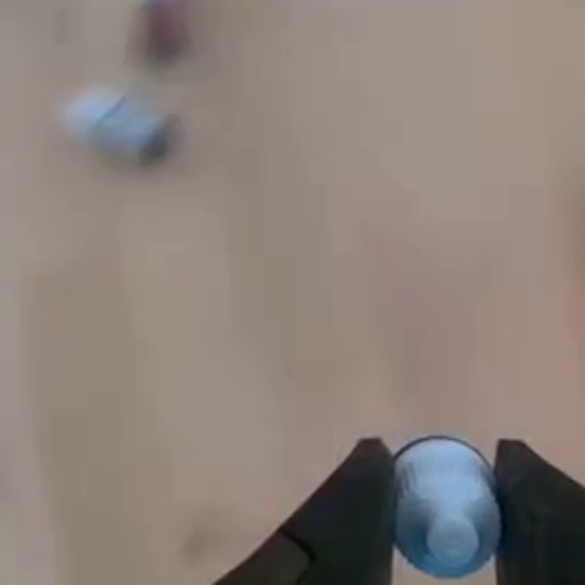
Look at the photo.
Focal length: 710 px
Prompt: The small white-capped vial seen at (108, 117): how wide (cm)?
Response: 2.5 centimeters

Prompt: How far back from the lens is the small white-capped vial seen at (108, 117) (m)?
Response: 0.296 meters

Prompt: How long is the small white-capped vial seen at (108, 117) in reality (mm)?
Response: 46 millimeters

